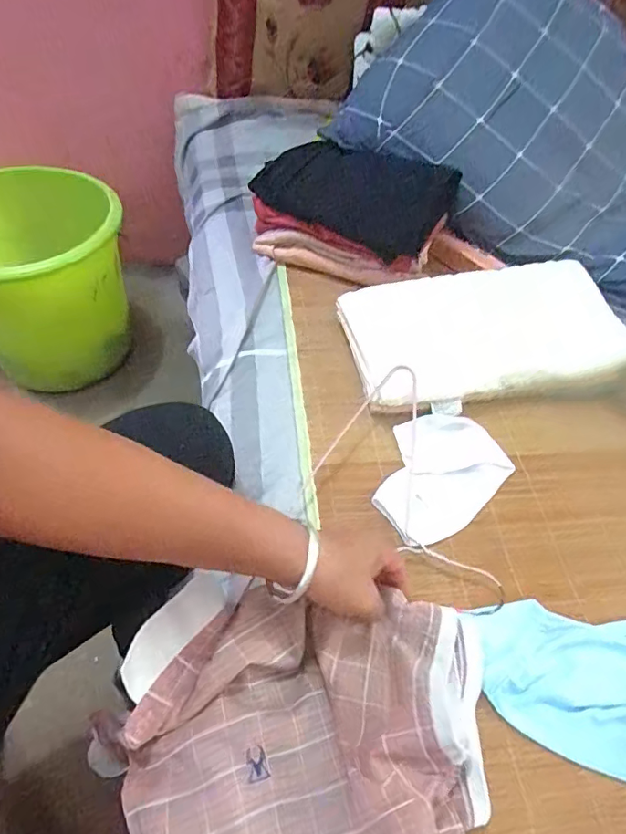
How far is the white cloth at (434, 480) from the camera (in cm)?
55.9
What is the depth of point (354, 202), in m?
0.68
